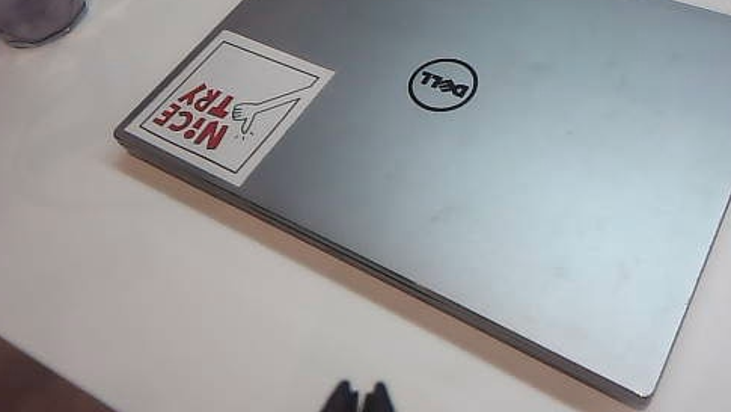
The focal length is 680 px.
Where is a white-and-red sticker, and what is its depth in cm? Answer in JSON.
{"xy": [219, 116], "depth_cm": 40.1}
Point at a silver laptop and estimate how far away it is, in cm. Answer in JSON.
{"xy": [514, 138], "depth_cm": 36.5}
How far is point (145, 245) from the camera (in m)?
0.38
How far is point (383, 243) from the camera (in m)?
0.34
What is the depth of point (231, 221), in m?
0.38
